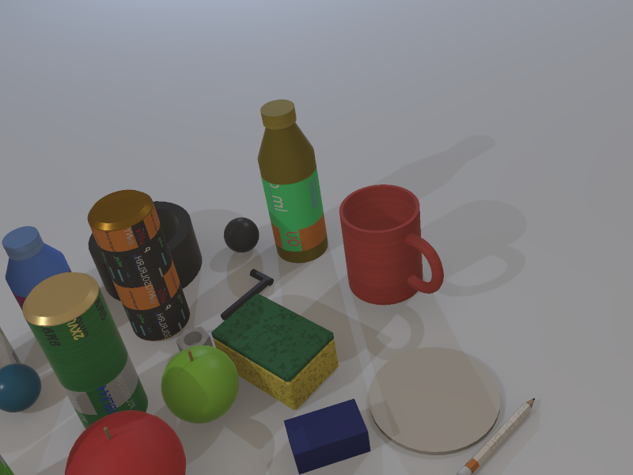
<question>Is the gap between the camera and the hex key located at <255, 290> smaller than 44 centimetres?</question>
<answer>no</answer>
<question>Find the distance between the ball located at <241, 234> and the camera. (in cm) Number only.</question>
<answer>68.8</answer>
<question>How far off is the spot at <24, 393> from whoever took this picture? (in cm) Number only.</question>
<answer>56.6</answer>
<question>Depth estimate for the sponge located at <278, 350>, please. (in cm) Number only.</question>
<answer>54.7</answer>
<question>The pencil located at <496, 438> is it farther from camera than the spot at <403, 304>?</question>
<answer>no</answer>
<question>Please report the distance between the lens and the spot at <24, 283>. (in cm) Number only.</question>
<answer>58.9</answer>
